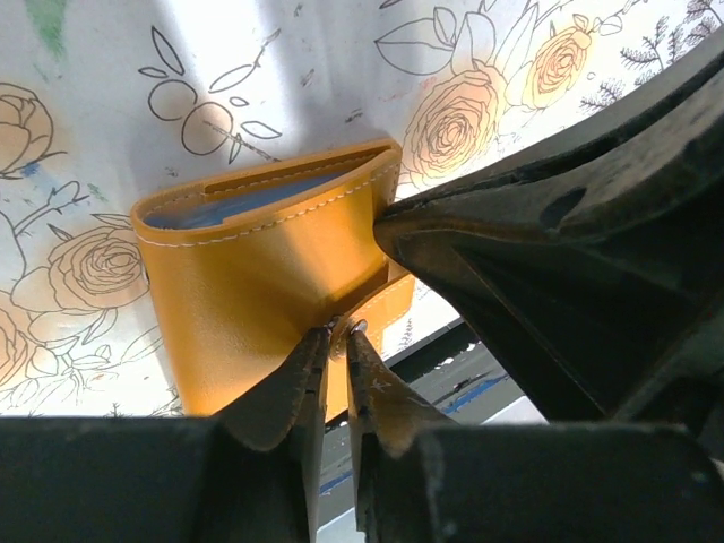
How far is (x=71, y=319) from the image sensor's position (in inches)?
4.72

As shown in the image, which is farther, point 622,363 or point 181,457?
point 622,363

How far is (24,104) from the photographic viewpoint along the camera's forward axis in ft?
0.282

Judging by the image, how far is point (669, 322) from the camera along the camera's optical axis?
7.9cm

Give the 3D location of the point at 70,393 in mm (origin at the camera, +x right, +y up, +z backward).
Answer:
(-84, -35, -135)

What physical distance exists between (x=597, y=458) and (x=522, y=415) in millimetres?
404

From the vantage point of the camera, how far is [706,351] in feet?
0.203

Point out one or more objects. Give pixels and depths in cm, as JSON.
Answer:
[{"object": "card holder", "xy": [257, 272], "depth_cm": 11.6}]

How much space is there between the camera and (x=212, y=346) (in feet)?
0.411

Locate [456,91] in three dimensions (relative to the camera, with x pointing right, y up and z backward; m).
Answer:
(0.027, 0.052, -0.141)

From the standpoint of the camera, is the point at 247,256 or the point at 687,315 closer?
the point at 687,315

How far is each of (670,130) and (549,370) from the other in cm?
6.8

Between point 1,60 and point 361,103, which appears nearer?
point 1,60

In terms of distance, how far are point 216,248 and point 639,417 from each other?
0.087m

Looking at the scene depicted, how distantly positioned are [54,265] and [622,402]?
12.1 cm

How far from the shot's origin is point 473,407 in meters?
0.327

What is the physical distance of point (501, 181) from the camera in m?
0.103

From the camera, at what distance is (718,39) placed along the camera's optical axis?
7.2 cm
